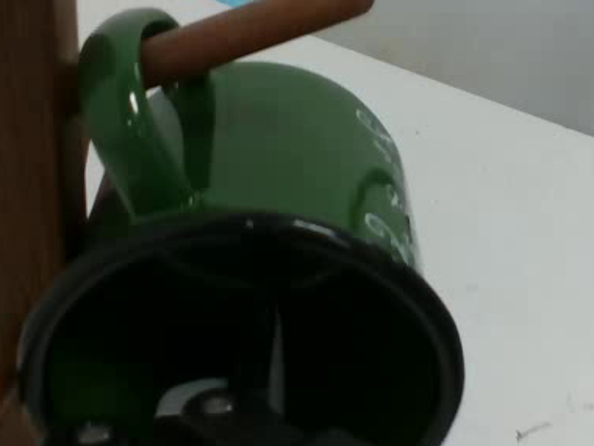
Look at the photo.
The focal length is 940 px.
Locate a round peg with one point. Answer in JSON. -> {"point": [282, 11]}
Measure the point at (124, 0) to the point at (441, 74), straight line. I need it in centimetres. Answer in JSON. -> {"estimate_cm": 53.1}
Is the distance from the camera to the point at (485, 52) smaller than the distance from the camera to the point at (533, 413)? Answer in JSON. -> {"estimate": false}
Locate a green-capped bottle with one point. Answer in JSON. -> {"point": null}
